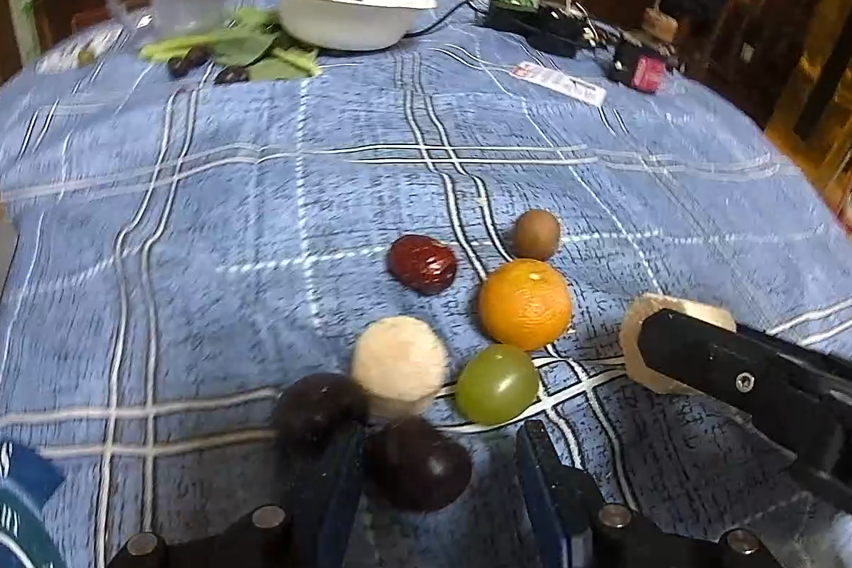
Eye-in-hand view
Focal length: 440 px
Trimming the image from the top edge downward, which of the green grape at column 497, row 384 or the red date at column 422, row 262 stays visible longer?
the green grape
If a sensor reports each object's distance from the lens in meters, which reading would be higher, the red date at column 422, row 262 or the dark plum at column 418, row 465?
the red date
